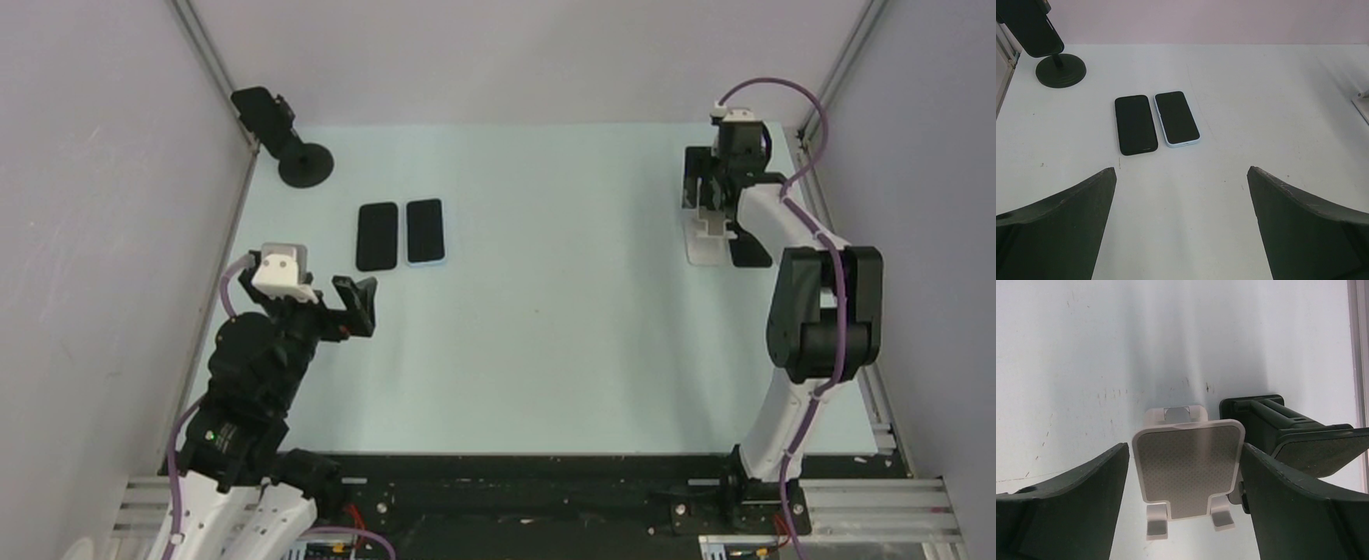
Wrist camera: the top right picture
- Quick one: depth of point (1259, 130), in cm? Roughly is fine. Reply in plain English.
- Seen from the camera, point (1259, 130) lies at a depth of 52cm.
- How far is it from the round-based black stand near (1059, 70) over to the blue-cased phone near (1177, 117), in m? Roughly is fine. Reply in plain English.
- The direct distance between the round-based black stand near (1059, 70) and the blue-cased phone near (1177, 117) works out to 0.31m.
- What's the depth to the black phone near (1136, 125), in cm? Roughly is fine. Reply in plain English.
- From the viewpoint of this photo, the black phone near (1136, 125) is 48cm away.
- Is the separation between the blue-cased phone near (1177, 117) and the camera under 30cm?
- No
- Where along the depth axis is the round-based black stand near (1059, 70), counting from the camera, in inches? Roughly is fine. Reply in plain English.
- In camera coordinates, the round-based black stand near (1059, 70) has a depth of 21in.
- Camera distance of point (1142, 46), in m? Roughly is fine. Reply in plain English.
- Point (1142, 46) has a depth from the camera of 0.64m.
